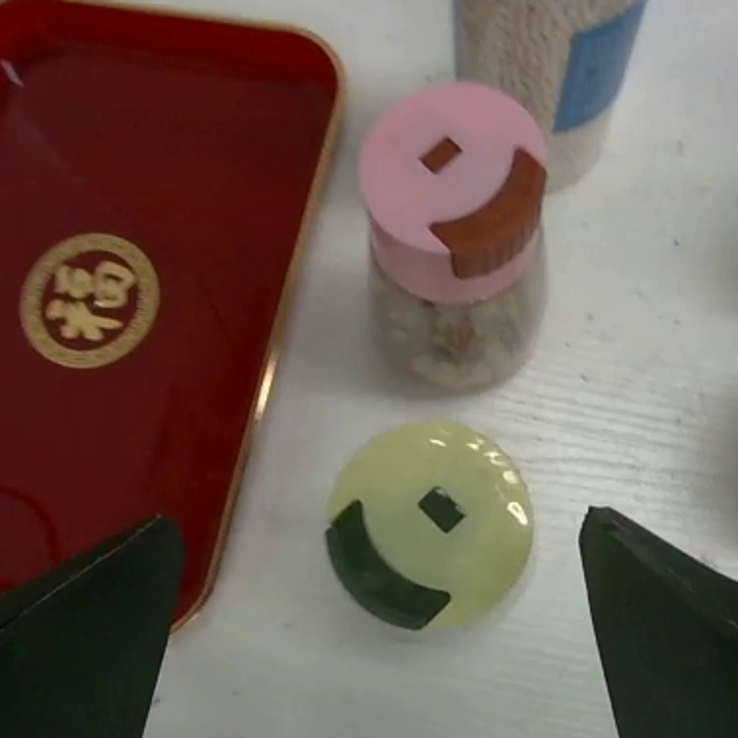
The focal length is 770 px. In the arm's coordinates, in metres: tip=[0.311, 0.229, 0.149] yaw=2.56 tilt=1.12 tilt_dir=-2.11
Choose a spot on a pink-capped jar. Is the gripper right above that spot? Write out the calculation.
Pink-capped jar: at (450, 162)
Where the gripper would land: (392, 541)
Offset right in the image: about 0.016 m
Offset up in the image: about 0.092 m
Image right, in the arm's axes = (cos(yaw), sin(yaw)) = (cos(2.56), sin(2.56)) = (-0.836, 0.549)
Image up, in the arm's axes = (-sin(yaw), cos(yaw)) = (-0.549, -0.836)
Move = offset right * image right + offset up * image up = 0.016 * (-0.836, 0.549) + 0.092 * (-0.549, -0.836) = (-0.064, -0.068) m
Goal = tip + move = (0.311, 0.229) + (-0.064, -0.068) = (0.247, 0.161) m
Distance to move = sqrt((-0.064)^2 + (-0.068)^2) = 0.093 m
Lined up (within 0.02 m)? 0.093 >= 0.02, so no
